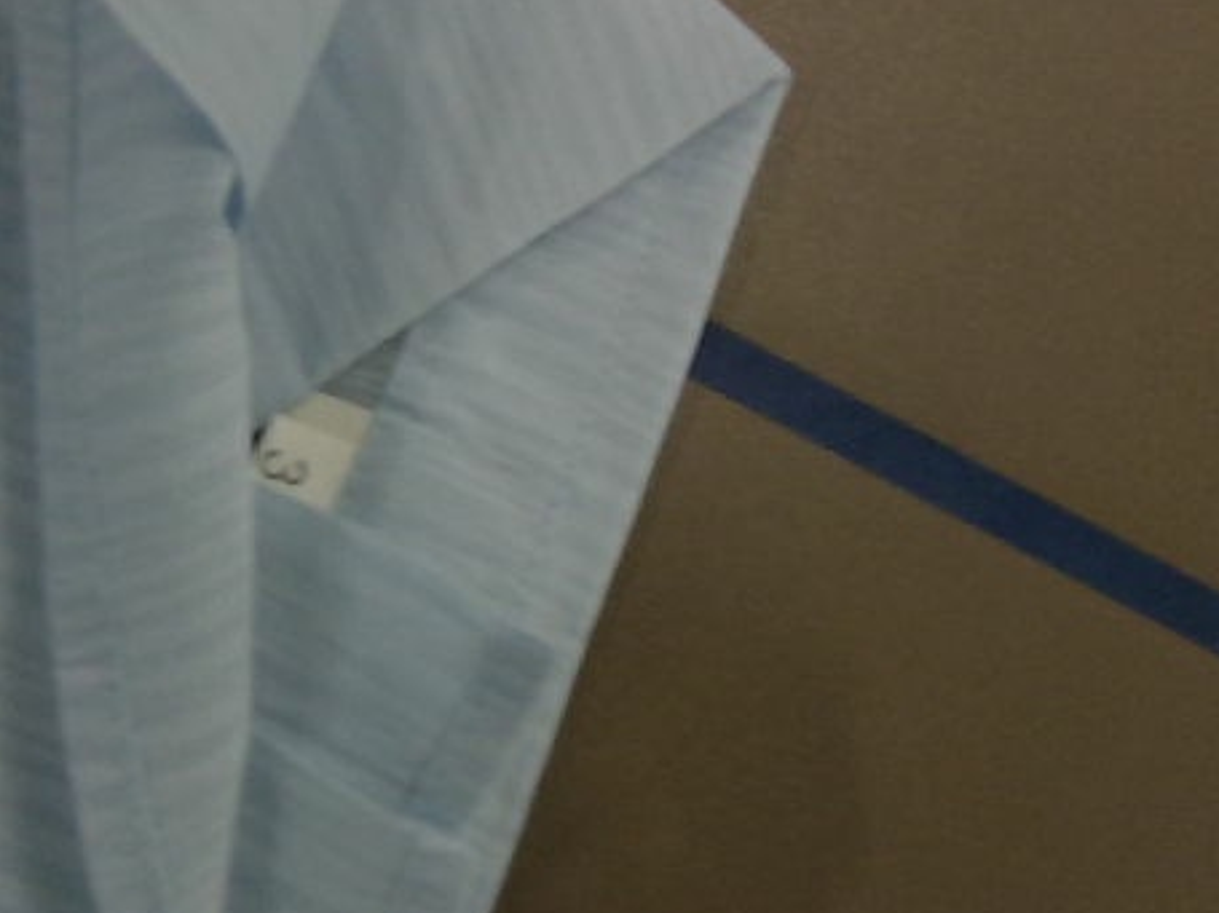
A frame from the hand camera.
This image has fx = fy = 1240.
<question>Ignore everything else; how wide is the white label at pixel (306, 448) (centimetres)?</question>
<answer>1.2 cm</answer>
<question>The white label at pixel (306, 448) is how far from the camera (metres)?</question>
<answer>0.162 m</answer>
